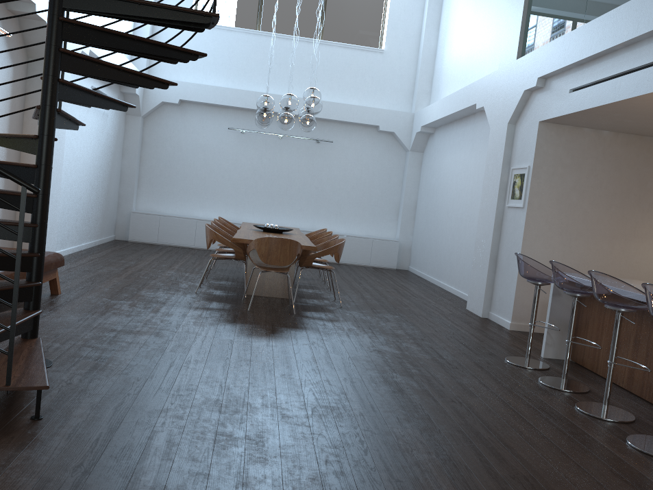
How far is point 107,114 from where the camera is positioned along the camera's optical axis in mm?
10894

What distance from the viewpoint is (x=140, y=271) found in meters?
8.53

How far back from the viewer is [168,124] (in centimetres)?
1267

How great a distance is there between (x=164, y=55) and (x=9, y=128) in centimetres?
355

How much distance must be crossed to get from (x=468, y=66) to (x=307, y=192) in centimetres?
431

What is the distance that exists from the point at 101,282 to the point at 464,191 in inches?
231

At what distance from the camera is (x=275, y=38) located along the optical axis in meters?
12.8

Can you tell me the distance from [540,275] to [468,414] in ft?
6.23

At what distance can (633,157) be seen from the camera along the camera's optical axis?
7.30 metres

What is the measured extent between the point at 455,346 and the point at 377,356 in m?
1.12

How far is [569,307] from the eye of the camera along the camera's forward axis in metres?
5.97

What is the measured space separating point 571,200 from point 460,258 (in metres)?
2.90

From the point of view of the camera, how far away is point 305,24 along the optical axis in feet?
43.1

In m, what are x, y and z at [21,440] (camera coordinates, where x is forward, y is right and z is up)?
(2.87, -1.44, -0.92)

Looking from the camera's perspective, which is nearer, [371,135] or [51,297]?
[51,297]

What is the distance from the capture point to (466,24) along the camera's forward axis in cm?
1097

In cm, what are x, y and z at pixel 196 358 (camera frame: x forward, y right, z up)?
(458, -98, -85)

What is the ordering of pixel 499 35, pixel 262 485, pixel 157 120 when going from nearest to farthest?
1. pixel 262 485
2. pixel 499 35
3. pixel 157 120

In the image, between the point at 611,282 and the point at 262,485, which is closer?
the point at 262,485

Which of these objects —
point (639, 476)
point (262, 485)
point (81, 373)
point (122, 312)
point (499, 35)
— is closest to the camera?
point (262, 485)

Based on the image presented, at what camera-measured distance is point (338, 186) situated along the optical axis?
43.2ft

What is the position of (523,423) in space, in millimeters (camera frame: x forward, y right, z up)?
(3943, 1281, -1160)

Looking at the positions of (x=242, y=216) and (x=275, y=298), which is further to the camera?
(x=242, y=216)
